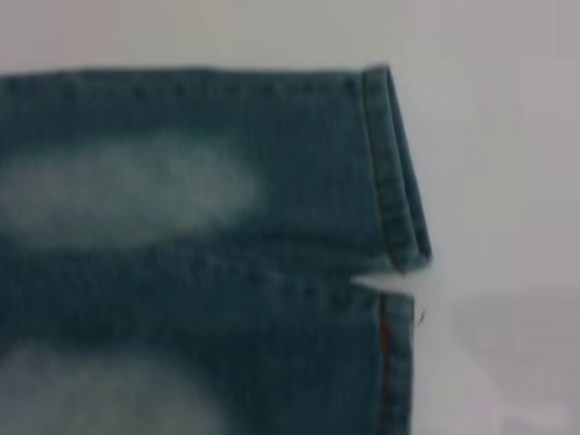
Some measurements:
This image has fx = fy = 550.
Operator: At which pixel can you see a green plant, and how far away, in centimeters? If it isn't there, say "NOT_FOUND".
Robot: NOT_FOUND
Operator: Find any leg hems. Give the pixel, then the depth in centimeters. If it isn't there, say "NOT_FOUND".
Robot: (395, 173), 33.2 cm
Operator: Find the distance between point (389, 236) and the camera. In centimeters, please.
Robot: The depth is 30.9 cm.
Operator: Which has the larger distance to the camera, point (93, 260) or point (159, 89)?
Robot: Point (159, 89) is the more distant one.
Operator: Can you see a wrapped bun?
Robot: No.
